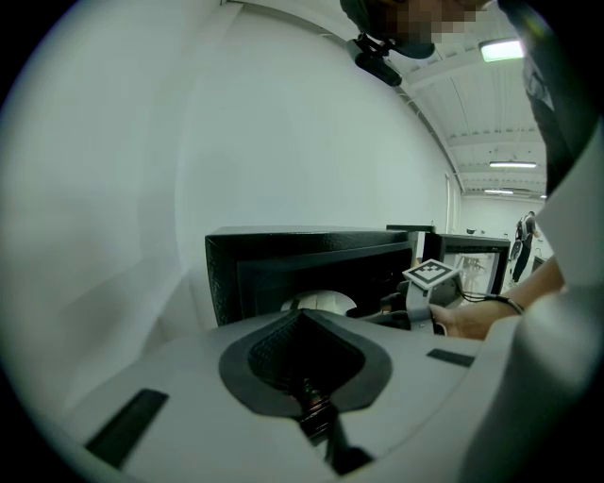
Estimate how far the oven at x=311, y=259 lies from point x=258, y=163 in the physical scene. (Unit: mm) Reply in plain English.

About 559 mm, straight-line.

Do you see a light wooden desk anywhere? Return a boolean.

False

